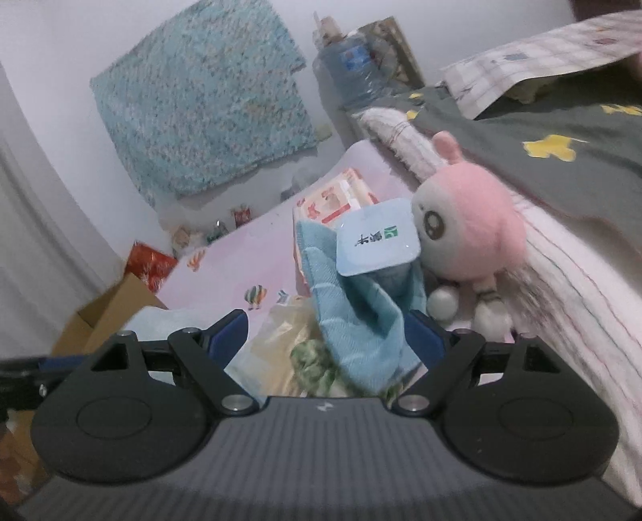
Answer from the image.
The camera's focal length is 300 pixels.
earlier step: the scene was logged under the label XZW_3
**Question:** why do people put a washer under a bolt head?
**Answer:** a washer spreads the clamping load and helps protect the surface underneath.

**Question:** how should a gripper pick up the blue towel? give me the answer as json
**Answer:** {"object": "blue towel", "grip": "pinch a loose fold", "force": "gentle", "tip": "move the white-lidded item off it first if it's resting on top"}

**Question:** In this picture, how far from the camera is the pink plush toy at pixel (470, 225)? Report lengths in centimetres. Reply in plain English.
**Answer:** 17 centimeters from the camera.

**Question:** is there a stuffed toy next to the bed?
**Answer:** yes, there is

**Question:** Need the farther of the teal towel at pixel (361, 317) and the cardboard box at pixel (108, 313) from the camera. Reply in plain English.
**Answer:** The cardboard box is farther.

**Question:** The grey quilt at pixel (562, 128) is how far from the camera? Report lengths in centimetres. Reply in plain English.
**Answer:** Somewhere near 24 centimeters.

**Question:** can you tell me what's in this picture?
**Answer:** a black two-fingered gripper faces a cluttered pink surface beside a bed, with a blue towel, a white-lidded item, a pink and white plush toy and a large blue water bottle around it.

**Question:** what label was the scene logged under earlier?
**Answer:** the scene was logged under the label XZW_3.

